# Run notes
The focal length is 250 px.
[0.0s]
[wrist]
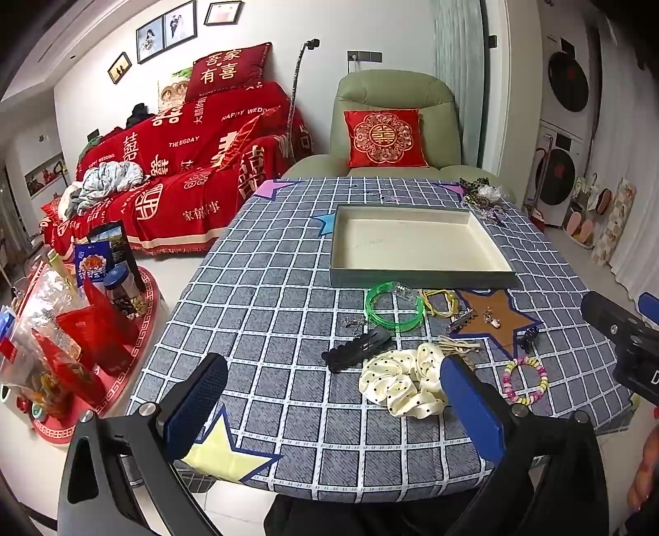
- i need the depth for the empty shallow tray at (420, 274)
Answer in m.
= 0.332
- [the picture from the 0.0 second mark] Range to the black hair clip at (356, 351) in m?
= 0.277
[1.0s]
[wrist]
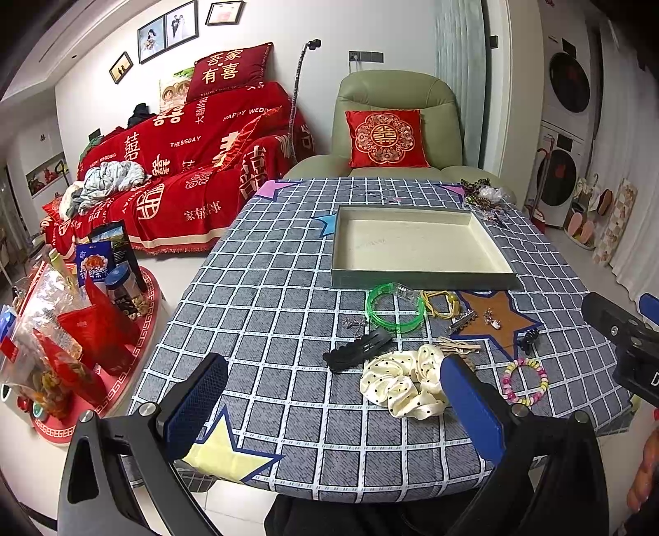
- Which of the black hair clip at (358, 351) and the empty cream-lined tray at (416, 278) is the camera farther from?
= empty cream-lined tray
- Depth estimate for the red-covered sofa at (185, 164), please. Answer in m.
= 1.506
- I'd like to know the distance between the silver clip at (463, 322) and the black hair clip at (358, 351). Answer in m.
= 0.143
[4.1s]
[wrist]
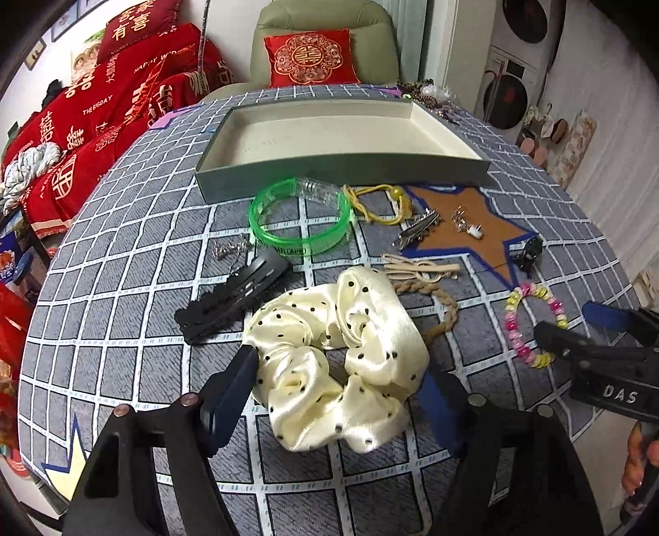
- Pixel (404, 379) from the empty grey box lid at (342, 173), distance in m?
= 0.177
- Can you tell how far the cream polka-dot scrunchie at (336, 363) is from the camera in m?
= 0.129
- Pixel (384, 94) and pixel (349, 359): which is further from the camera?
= pixel (384, 94)
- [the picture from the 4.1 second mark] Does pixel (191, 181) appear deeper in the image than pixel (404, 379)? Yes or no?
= yes
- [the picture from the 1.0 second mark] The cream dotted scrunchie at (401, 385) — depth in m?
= 0.208
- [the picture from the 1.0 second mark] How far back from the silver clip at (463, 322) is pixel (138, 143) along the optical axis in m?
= 1.115
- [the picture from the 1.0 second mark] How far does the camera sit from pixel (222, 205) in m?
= 1.181
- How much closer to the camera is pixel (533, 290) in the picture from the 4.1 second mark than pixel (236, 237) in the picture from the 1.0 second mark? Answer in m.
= 0.334
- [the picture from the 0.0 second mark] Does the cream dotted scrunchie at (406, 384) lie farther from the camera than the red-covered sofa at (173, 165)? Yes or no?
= no
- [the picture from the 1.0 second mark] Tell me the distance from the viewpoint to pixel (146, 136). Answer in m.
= 1.398
